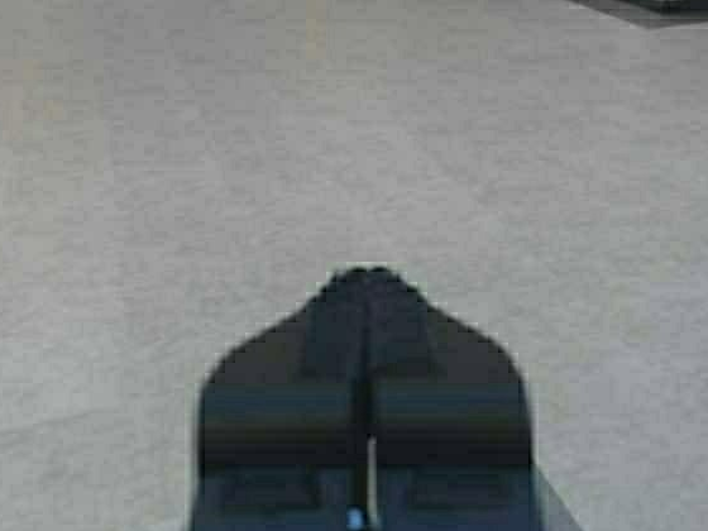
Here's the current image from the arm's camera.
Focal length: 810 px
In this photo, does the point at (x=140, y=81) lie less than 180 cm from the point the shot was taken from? No.
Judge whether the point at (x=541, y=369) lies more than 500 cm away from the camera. No.
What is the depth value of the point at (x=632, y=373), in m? 1.917 m.
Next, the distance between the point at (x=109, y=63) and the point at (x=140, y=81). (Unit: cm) 44.7 cm.
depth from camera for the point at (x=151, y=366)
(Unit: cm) 206.4 cm.
